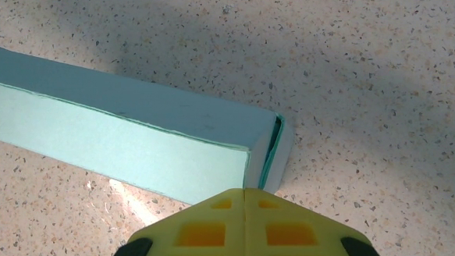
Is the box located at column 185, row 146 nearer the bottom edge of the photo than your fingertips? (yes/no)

no

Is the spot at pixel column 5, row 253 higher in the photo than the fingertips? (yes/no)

no

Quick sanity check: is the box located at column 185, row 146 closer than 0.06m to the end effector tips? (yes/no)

yes

